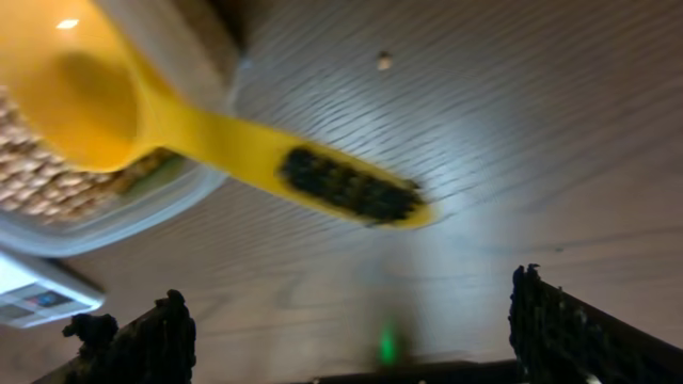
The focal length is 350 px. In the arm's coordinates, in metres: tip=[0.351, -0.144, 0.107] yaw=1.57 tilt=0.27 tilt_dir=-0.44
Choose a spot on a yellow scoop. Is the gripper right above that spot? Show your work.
Yellow scoop: at (105, 112)
Where the gripper would land: (365, 118)
Error right in the image ~ -0.101 m
Error up in the image ~ 0.025 m
Image right, in the arm's axes = (cos(yaw), sin(yaw)) = (cos(1.57), sin(1.57)) = (0.001, 1.000)
Image up, in the arm's axes = (-sin(yaw), cos(yaw)) = (-1.000, 0.001)
Move = error right * image right + error up * image up = -0.101 * (0.001, 1.000) + 0.025 * (-1.000, 0.001) = (-0.025, -0.101) m
New position = tip + move = (0.351, -0.144) + (-0.025, -0.101) = (0.326, -0.245) m
Distance to move = sqrt((-0.025)**2 + (-0.101)**2) = 0.104 m
Lined up (within 0.02 m)? 0.104 >= 0.02, so no
